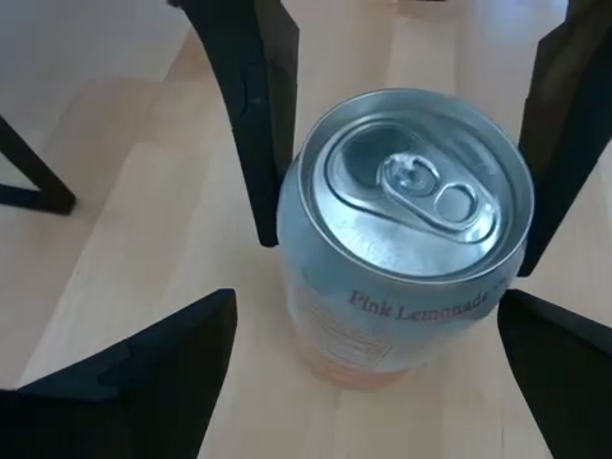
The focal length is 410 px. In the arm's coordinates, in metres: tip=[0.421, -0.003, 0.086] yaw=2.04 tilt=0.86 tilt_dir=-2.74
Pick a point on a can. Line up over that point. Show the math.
Can: pixel (404, 214)
Where the gripper would land: (363, 305)
Gap right in the image ≈ 0.007 m
Gap up in the image ≈ 0.014 m
Image right, in the arm's axes = (cos(yaw), sin(yaw)) = (cos(2.04), sin(2.04)) = (-0.452, 0.892)
Image up, in the arm's axes = (-sin(yaw), cos(yaw)) = (-0.892, -0.452)
Move = gap right · image right + gap up · image up = 0.007 · (-0.452, 0.892) + 0.014 · (-0.892, -0.452) = (-0.016, 0.000) m
New position = tip + move = (0.421, -0.003) + (-0.016, 0.000) = (0.405, -0.003) m
Length of the move = √((-0.016)² + 0.000²) = 0.016 m
Already lined up (within 0.02 m)? 0.016 < 0.02, so yes
